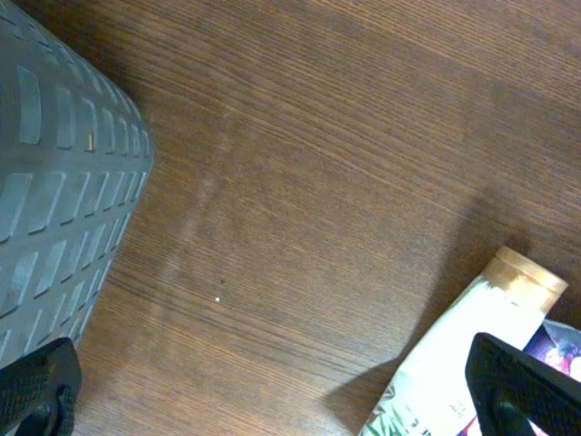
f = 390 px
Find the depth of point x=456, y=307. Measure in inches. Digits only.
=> 11.7
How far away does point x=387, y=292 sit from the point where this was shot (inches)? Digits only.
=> 12.5
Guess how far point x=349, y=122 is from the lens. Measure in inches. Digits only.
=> 11.9
